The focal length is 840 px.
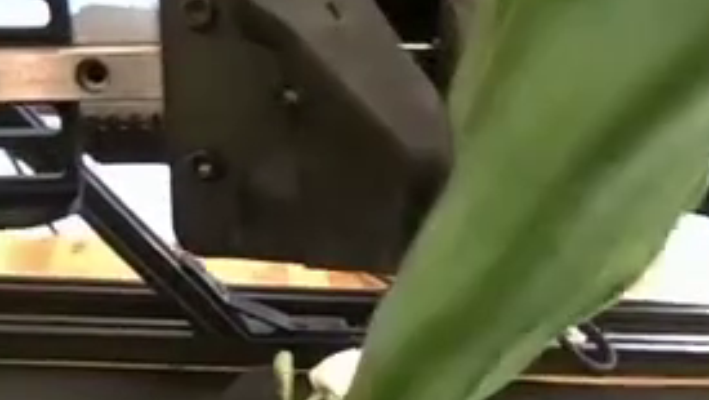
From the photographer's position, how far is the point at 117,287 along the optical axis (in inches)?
20.75

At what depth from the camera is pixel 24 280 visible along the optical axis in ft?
1.732

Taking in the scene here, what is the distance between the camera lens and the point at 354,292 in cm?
57.3

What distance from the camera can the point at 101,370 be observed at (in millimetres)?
469

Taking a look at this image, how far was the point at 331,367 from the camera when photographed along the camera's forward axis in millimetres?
446

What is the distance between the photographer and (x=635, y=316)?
1.975 ft

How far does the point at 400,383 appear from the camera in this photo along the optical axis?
71 millimetres

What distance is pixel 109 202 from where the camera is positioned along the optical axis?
0.445 meters

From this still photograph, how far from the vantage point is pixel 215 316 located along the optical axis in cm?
49.0
